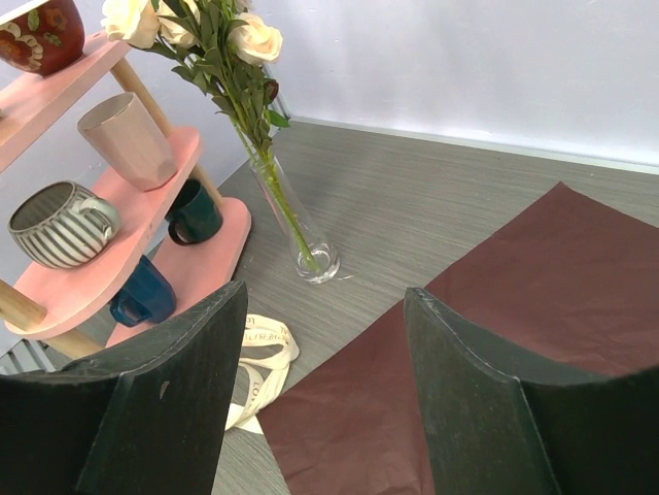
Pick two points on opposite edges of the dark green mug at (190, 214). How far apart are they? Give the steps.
Actual span ~ 9.6 cm
Edges: (168, 231), (212, 199)
Apparent span = sqrt((212 - 168)**2 + (231 - 199)**2) = 54 px
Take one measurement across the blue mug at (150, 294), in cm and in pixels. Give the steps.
Actual span ~ 8.6 cm
Edges: (128, 326), (163, 276)
Apparent span = sqrt((163 - 128)**2 + (326 - 276)**2) = 61 px
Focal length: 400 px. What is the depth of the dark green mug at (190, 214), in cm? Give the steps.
Depth = focal length * actual span / apparent span = 400 * 9.6 / 54 = 71.1 cm
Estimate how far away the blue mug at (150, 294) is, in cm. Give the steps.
Depth = focal length * actual span / apparent span = 400 * 8.6 / 61 = 56.4 cm
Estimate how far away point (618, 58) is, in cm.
50.3
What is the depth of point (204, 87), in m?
0.376
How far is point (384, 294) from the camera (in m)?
0.558
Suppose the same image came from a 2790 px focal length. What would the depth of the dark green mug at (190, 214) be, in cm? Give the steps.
Depth = focal length * actual span / apparent span = 2790 * 9.6 / 54 = 496.0 cm
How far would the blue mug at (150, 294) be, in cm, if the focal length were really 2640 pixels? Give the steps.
Depth = focal length * actual span / apparent span = 2640 * 8.6 / 61 = 372.2 cm
